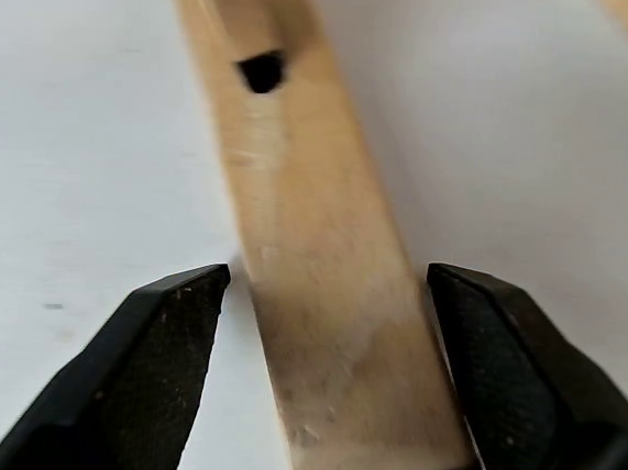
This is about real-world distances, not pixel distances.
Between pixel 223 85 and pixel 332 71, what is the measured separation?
0.03 meters

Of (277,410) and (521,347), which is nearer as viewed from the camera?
(521,347)

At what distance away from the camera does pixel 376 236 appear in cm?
8.5

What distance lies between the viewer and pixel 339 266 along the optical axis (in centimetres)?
8.4

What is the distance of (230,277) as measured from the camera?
0.10 m

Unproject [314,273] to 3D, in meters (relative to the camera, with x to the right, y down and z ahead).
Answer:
(0.000, 0.010, 0.084)

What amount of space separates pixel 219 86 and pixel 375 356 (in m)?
0.09

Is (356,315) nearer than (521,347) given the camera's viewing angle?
No

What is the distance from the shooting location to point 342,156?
0.09 metres

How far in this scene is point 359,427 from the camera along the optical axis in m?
0.07

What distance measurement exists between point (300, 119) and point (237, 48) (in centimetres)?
2.7

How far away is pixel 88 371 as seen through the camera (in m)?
0.06

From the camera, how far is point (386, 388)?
0.07 m

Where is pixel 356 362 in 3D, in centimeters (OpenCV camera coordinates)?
(1.0, 3.0, 7.6)

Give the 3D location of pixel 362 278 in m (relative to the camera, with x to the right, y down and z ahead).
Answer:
(0.012, 0.011, 0.082)

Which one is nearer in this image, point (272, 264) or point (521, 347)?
point (521, 347)

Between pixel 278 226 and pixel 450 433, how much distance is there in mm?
66

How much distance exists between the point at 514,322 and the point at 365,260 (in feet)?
0.11

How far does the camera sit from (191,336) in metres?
0.08

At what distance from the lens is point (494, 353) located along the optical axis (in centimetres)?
6.4

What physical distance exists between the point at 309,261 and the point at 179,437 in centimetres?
4.8
